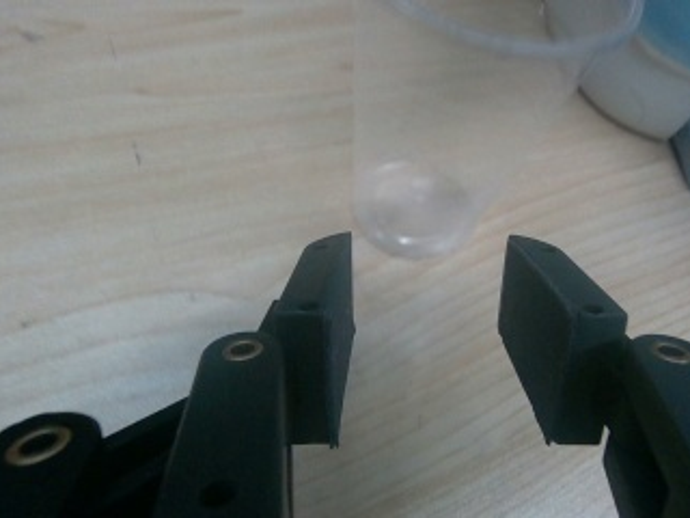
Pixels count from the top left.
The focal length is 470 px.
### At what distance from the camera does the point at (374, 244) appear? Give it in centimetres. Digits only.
17

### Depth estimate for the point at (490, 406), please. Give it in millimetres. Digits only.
145

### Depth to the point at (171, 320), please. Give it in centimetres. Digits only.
15

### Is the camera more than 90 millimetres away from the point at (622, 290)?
Yes.

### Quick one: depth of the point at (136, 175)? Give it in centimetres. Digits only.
18

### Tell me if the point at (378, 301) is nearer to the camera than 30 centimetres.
Yes.

